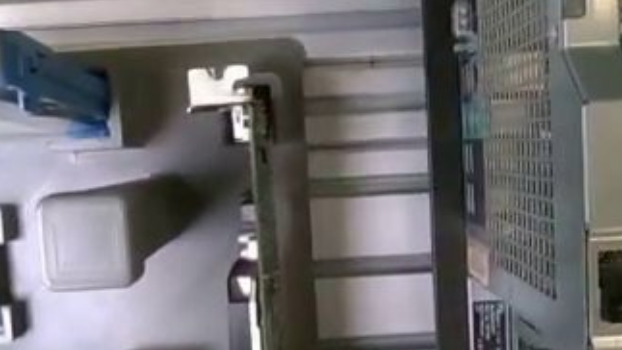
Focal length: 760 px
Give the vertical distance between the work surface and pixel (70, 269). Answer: 0.144 meters
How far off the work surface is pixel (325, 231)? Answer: 0.000 meters
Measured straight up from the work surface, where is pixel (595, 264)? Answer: 0.167 meters
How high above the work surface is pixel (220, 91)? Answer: 0.126 meters
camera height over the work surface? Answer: 0.370 meters
